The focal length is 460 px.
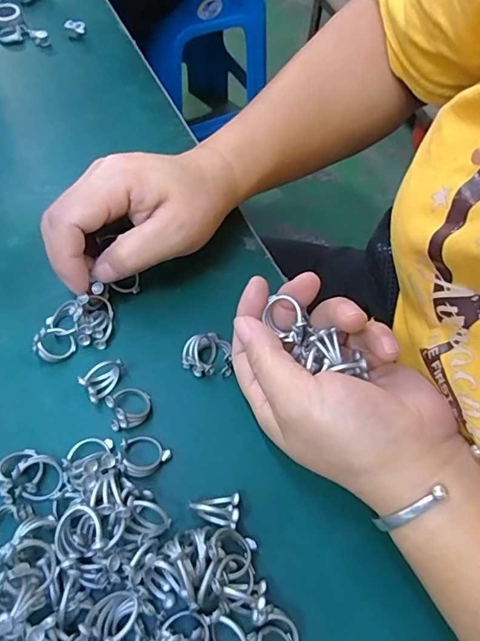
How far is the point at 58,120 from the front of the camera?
36.6 centimetres

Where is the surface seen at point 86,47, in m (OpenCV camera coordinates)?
(-0.137, -0.245, 0.416)

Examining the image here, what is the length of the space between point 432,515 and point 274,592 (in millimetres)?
85

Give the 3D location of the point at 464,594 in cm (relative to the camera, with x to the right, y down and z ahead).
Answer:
(8.4, 10.3, 17.4)

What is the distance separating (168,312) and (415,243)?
14.6 cm

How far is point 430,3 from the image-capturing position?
249 mm

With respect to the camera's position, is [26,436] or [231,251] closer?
[26,436]

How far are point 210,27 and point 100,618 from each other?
1110 millimetres

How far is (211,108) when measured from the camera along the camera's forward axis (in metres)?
1.471

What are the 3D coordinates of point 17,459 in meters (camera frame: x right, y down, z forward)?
(-0.112, 0.070, 0.234)

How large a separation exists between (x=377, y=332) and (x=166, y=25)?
967 millimetres

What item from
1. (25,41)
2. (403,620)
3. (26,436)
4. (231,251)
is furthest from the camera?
(25,41)

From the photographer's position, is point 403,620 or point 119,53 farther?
point 119,53

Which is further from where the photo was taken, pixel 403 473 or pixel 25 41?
pixel 25 41

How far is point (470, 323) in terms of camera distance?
0.200 m

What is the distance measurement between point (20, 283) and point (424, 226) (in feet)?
0.781

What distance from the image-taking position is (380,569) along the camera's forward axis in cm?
22.2

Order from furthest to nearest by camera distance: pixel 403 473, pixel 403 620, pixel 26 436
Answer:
pixel 26 436
pixel 403 620
pixel 403 473

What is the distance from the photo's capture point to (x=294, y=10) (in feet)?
5.638

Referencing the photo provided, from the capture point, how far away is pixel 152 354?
270 mm

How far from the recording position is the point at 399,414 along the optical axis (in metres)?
0.194

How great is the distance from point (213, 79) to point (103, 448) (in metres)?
1.434

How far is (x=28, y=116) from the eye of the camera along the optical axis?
36.2cm
